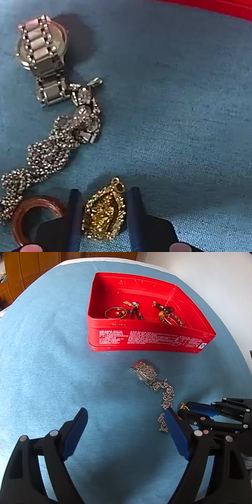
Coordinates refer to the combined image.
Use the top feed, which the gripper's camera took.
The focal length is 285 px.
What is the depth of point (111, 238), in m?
0.117
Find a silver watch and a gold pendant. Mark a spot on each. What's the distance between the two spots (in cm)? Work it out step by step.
Silver watch: pixel (41, 51), depth ~ 13.9 cm
Gold pendant: pixel (103, 212), depth ~ 12.0 cm
Gap in the image plane ~ 8.2 cm
Depth gap = 13.9 - 12.0 = 1.9 cm
Total distance = sqrt(gap in the image plane**2 + depth gap**2) = sqrt(8.2**2 + 1.9**2) = 8.4 cm
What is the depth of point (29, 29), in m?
0.145
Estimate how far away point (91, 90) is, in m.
0.140
